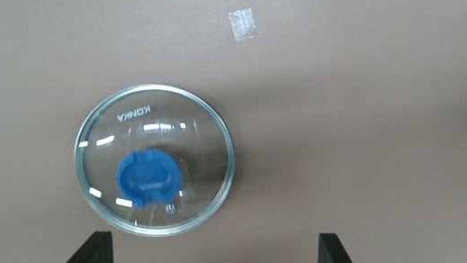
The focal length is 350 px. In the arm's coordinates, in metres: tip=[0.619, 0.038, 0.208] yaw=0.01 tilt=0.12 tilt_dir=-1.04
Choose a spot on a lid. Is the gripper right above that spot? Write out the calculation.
Lid: at (184, 205)
Going straight down, the gripper lands at: (217, 129)
Error right in the picture ≈ -0.040 m
Error up in the picture ≈ -0.083 m
Picture right, in the arm's axes = (cos(yaw), sin(yaw)) = (cos(0.01), sin(0.01)) = (1.000, 0.010)
Picture up, in the arm's axes = (-sin(yaw), cos(yaw)) = (-0.010, 1.000)
Move = error right × picture right + error up × picture up = -0.040 × (1.000, 0.010) + (-0.083) × (-0.010, 1.000) = (-0.039, -0.083) m
Target = tip + move = (0.619, 0.038) + (-0.039, -0.083) = (0.580, -0.045) m
Distance to move = √((-0.039)² + (-0.083)²) = 0.092 m
Lined up (within 0.02 m)? 0.092 ≥ 0.02, so no
